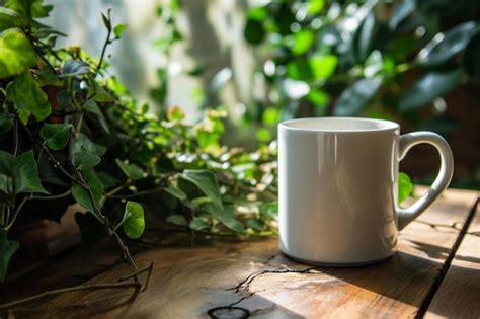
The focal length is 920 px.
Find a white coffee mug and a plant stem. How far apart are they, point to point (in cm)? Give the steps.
White coffee mug: pixel (347, 188), depth ≈ 61.9 cm
Plant stem: pixel (92, 200), depth ≈ 57.6 cm
Gap in the image plane ≈ 16.4 cm
Depth gap = 61.9 - 57.6 = 4.3 cm
Distance = √(gap in the image plane² + depth gap²) = √(16.4² + 4.3²) = 17.0 cm
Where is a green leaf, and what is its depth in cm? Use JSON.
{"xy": [429, 89], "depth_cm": 110.6}
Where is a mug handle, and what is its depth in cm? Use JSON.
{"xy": [438, 180], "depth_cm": 65.8}
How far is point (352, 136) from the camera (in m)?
0.61
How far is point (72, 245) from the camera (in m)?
0.69
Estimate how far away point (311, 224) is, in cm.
63.0
